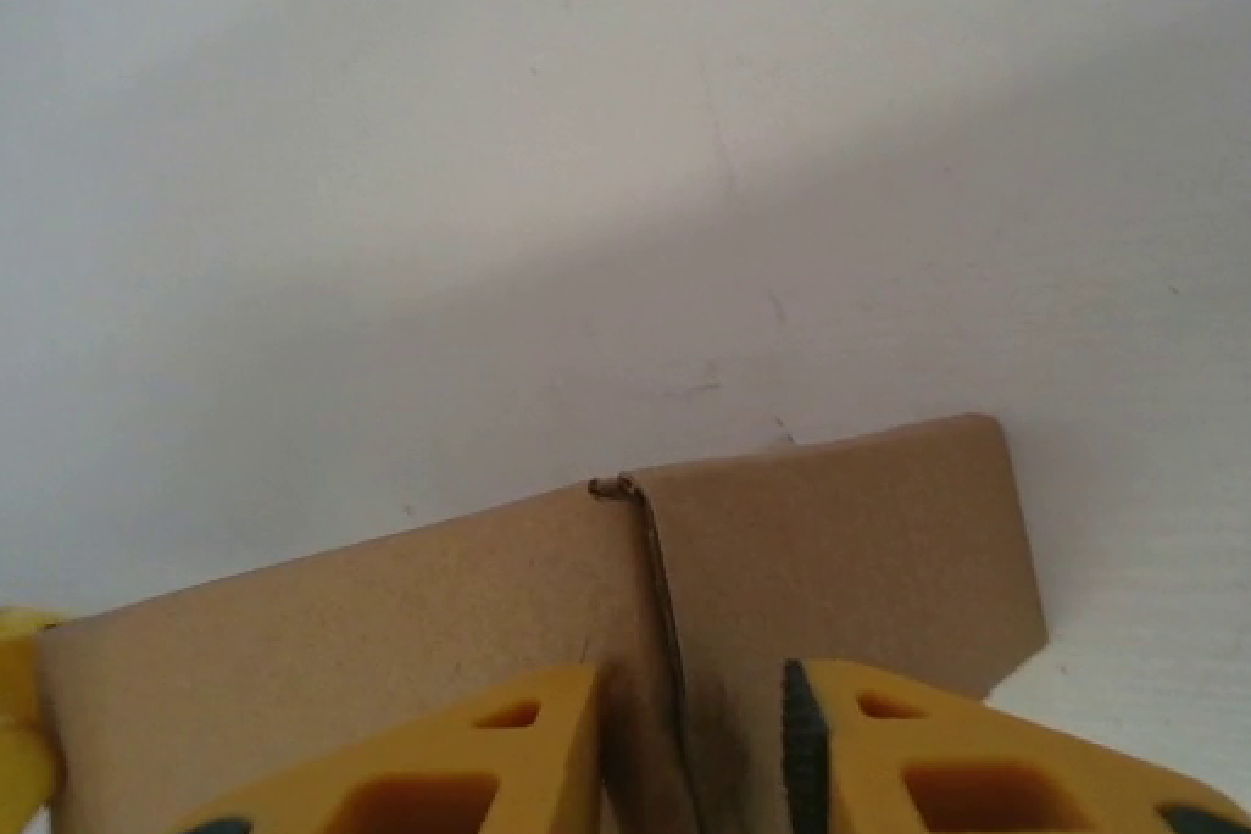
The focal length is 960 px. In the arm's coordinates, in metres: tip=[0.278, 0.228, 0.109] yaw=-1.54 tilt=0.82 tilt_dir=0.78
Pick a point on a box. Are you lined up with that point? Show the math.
Box: pixel (849, 537)
Where the gripper would land if it went straight down: (717, 714)
Gap right in the image ~ -0.001 m
Gap up in the image ~ 0.015 m
Image right, in the arm's axes = (cos(yaw), sin(yaw)) = (cos(-1.54), sin(-1.54)) = (0.031, -1.000)
Image up, in the arm's axes = (-sin(yaw), cos(yaw)) = (1.000, 0.031)
Move = gap right * image right + gap up * image up = -0.001 * (0.031, -1.000) + 0.015 * (1.000, 0.031) = (0.015, 0.001) m
Goal = tip + move = (0.278, 0.228) + (0.015, 0.001) = (0.293, 0.229) m
Length of the move = sqrt(0.015**2 + 0.001**2) = 0.015 m
Lined up (within 0.02 m)? 0.015 < 0.02, so yes
